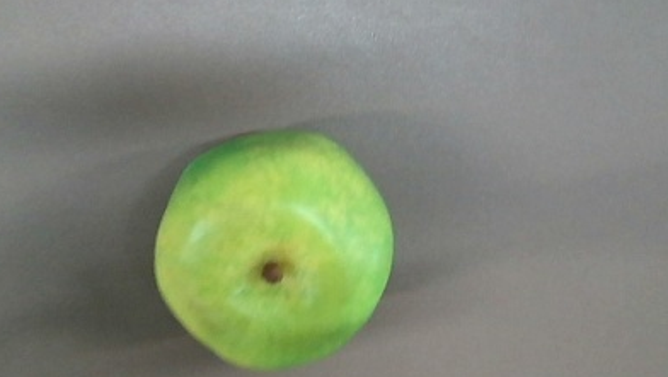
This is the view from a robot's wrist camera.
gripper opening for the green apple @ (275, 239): 79 millimeters
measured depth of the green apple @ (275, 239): 208 millimeters
